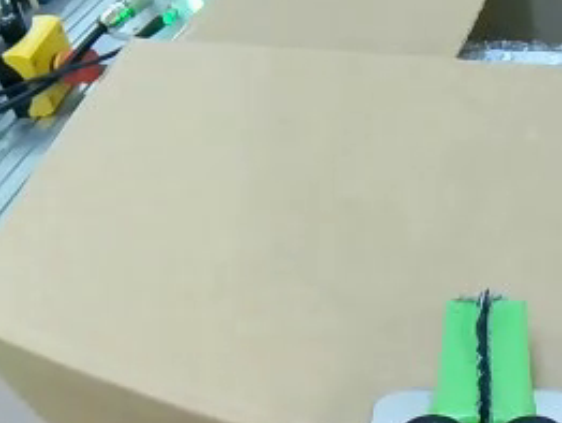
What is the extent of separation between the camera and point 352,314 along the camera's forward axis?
0.583 feet

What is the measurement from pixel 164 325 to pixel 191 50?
0.362 ft

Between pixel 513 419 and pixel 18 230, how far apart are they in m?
0.179

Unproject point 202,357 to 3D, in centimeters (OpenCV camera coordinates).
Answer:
(-1.9, 3.5, 18.5)

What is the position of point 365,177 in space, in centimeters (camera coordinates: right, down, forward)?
(2.2, -0.9, 20.2)

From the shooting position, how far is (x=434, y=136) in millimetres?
203

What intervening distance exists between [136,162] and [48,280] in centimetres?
4.6

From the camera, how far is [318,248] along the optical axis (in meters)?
0.193

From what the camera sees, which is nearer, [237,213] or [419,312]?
[419,312]

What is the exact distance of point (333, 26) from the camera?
0.937ft

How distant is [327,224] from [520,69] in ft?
0.227

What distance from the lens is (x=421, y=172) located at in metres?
0.197

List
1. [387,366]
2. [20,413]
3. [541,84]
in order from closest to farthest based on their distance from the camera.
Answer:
1. [387,366]
2. [541,84]
3. [20,413]

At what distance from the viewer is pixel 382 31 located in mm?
275

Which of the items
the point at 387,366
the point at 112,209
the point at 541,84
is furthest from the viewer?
the point at 112,209

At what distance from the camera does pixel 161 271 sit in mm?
206

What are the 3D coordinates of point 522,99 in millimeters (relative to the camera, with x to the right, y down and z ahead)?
(64, -30, 199)

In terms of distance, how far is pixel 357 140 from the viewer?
0.694 feet

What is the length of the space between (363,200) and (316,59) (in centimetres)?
6.2

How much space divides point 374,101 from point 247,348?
8.1 centimetres

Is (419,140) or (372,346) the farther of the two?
(419,140)

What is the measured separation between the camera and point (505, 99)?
20.1cm
